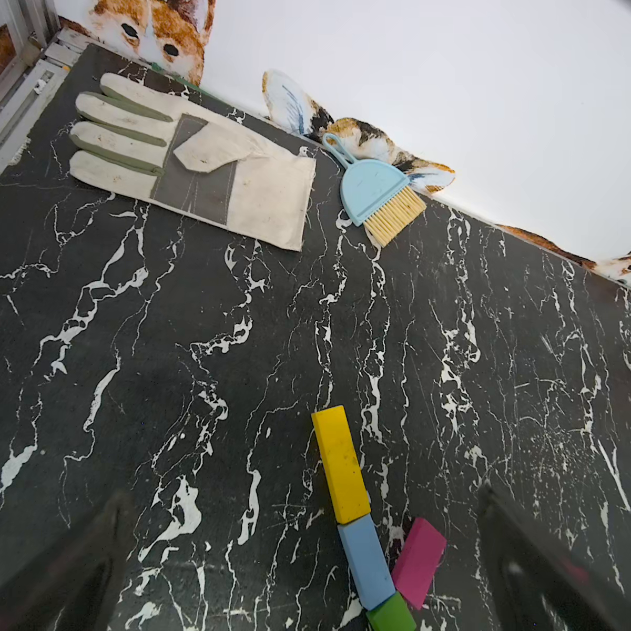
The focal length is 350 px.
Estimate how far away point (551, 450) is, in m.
0.426
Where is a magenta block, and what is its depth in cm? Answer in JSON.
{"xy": [417, 562], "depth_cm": 31.3}
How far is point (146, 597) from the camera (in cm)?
25.6
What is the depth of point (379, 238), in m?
0.440
